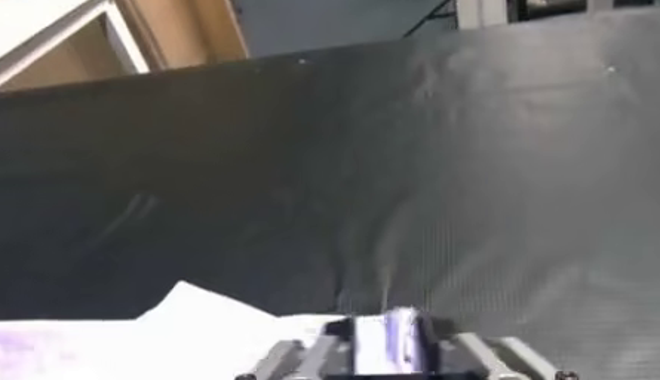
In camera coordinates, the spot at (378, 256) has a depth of 28.5 cm.
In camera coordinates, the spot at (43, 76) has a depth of 236.8 cm.
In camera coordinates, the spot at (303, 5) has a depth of 312.2 cm.
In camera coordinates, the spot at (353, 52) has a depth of 49.9 cm.
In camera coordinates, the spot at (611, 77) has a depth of 35.3 cm.
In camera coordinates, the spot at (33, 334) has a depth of 29.9 cm.
